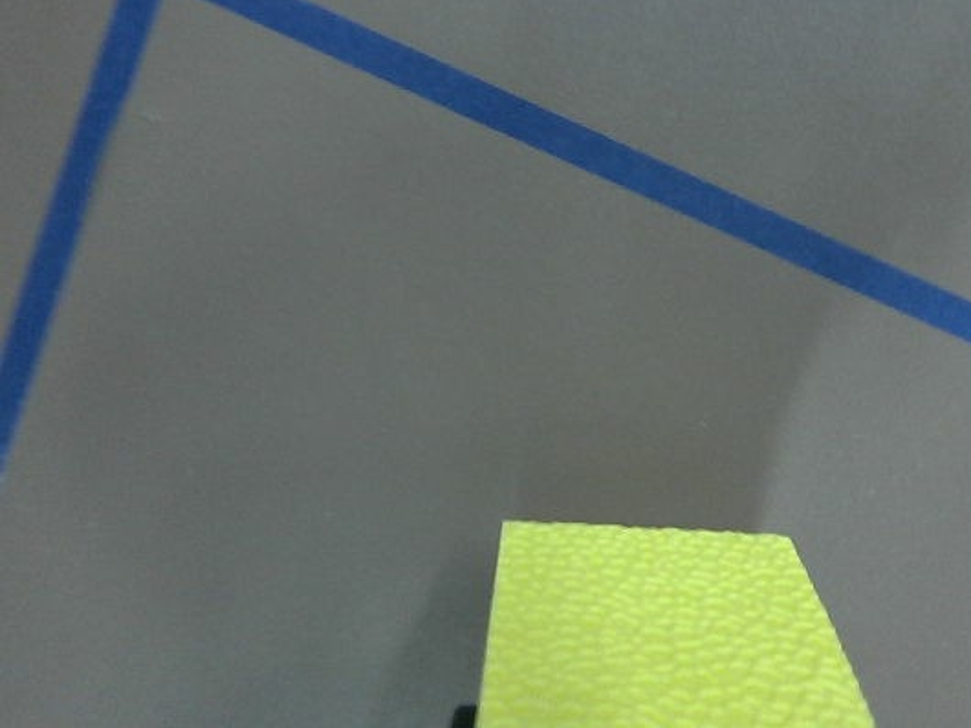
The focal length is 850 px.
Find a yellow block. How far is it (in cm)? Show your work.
Pixel: (620, 626)
Endpoints: (490, 625), (830, 625)
Span in the image = 830 − 490 = 340 px
Real span ≈ 6.6 cm
Depth = focal length × real span / span in the image = 850 × 6.6 / 340 = 16.5 cm
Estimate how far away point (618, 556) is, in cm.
18.5
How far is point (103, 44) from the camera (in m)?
0.210
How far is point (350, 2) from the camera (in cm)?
21.0
